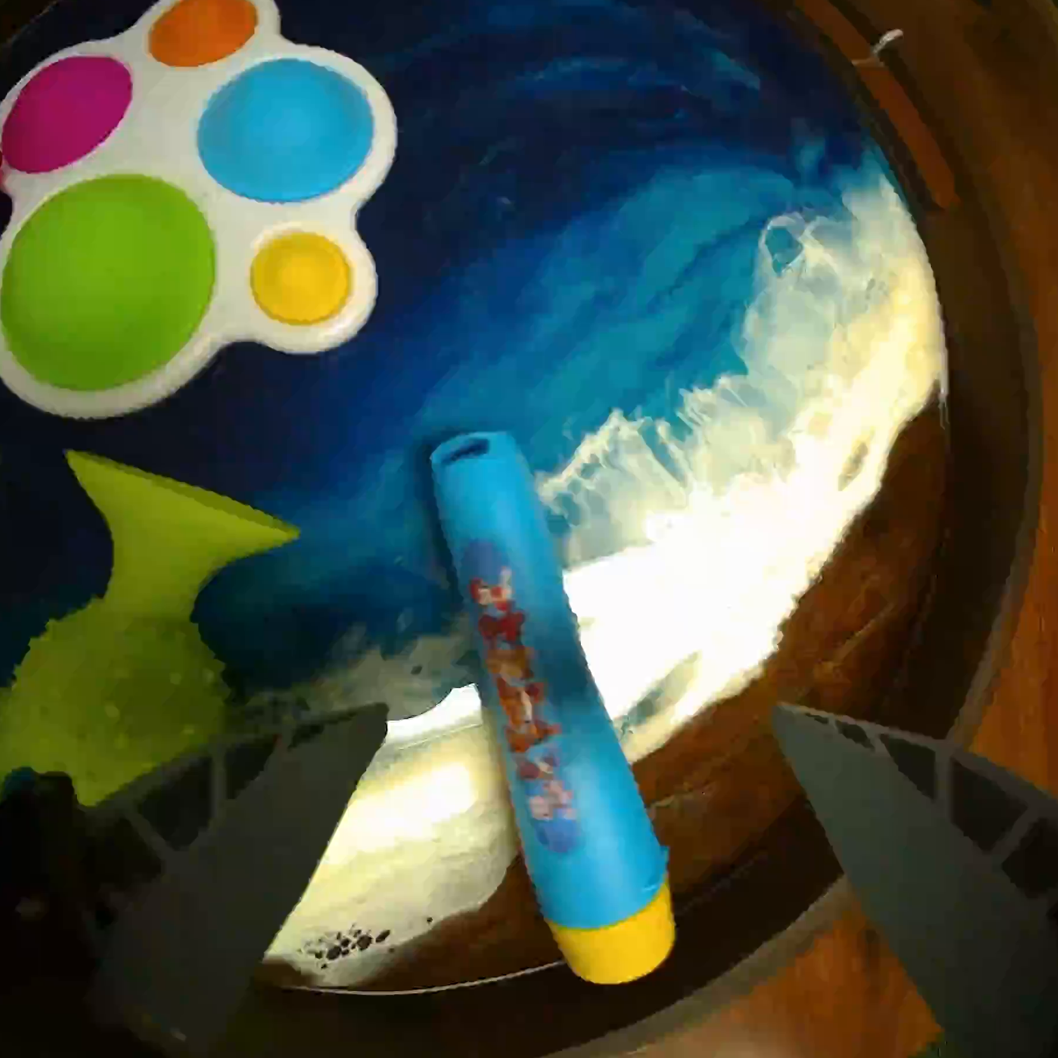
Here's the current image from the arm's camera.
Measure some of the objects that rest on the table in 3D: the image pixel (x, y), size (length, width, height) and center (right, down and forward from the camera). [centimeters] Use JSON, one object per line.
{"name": "blue tube", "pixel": [594, 857], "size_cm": [12.9, 3.2, 3.8], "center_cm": [0.2, 3.8, 14.9]}

